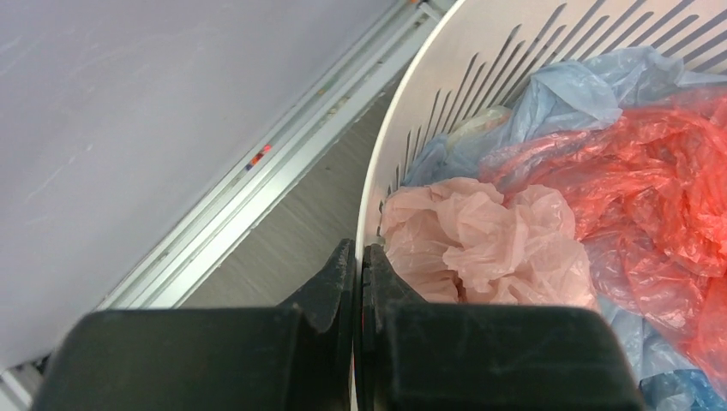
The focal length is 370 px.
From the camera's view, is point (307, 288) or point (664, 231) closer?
point (307, 288)

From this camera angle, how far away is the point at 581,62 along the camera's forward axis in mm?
224

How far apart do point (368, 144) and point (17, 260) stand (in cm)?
35.3

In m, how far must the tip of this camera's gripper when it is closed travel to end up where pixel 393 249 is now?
0.037

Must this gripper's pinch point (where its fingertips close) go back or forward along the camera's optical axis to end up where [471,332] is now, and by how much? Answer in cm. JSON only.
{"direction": "back", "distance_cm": 11.7}

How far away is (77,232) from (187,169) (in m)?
0.119

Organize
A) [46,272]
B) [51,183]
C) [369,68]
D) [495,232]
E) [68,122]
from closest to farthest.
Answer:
[495,232]
[68,122]
[51,183]
[46,272]
[369,68]

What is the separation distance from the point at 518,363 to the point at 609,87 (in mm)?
252

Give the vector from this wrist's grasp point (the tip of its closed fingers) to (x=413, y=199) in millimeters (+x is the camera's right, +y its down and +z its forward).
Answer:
(28, -22, 37)

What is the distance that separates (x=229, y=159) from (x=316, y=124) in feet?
0.391

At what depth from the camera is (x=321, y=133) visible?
0.461m

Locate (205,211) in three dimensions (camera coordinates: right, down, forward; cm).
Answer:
(-19.9, 0.5, 46.6)

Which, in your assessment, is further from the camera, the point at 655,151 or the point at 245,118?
the point at 245,118

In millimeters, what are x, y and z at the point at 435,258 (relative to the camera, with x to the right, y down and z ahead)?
(36, 25, 182)

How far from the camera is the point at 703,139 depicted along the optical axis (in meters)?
0.217

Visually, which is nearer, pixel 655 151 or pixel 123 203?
pixel 655 151

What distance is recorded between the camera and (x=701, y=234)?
21.7 centimetres

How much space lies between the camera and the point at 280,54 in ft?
1.265

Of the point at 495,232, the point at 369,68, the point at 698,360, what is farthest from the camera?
the point at 369,68

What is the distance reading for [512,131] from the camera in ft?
0.727

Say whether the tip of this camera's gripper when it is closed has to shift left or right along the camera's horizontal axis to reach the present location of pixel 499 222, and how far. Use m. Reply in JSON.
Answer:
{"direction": "right", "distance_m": 0.068}

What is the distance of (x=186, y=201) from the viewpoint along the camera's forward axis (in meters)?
0.462

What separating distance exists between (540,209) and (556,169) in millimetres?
52

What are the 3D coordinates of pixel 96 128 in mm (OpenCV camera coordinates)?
(-201, -60, 277)

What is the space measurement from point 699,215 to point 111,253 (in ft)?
1.736

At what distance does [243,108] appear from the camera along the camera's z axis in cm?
40.8

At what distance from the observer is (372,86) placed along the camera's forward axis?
1.525ft
